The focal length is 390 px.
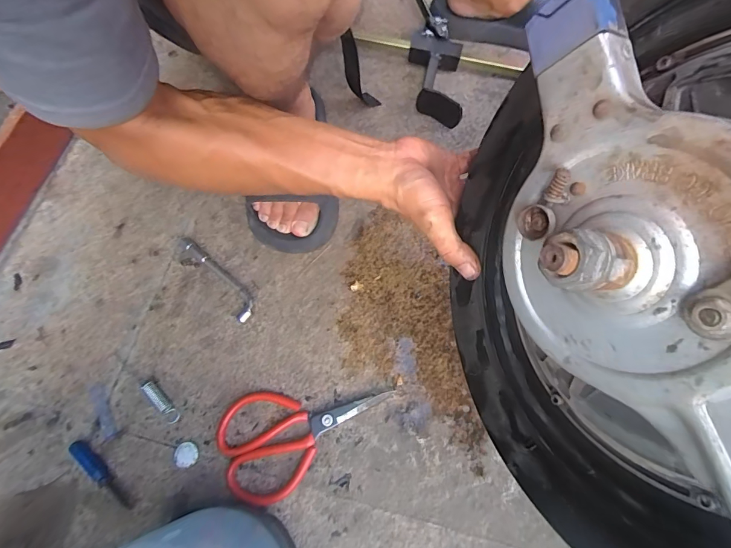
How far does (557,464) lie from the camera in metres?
0.242

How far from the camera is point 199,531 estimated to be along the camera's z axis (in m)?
0.336

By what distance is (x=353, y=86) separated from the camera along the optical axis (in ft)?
1.735

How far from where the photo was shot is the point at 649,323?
157mm

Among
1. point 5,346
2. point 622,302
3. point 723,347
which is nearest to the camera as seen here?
point 723,347

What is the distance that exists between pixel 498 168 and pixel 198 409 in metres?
0.395

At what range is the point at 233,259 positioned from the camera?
0.494 meters

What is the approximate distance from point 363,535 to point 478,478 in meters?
0.130

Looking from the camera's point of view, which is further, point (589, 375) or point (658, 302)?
point (589, 375)

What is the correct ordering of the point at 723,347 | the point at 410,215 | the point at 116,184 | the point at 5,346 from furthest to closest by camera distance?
the point at 116,184 → the point at 5,346 → the point at 410,215 → the point at 723,347

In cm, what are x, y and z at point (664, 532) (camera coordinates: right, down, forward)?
(14.8, 12.7, 19.1)

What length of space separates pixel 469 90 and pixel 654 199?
492 millimetres

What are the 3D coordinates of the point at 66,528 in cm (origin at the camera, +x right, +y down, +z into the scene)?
(-30.4, 25.9, 39.3)

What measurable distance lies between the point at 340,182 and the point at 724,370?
10.12 inches

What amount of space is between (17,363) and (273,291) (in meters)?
0.303

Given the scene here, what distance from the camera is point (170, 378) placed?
44.5 centimetres

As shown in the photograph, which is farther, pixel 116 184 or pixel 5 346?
pixel 116 184

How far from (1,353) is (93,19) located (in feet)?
1.444

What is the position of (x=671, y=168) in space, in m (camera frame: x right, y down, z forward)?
(0.115, -0.040, 0.145)

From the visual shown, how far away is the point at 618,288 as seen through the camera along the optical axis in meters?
0.160

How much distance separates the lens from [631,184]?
0.158 metres

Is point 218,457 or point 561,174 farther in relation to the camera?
point 218,457

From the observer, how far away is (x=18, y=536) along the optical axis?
39.1cm
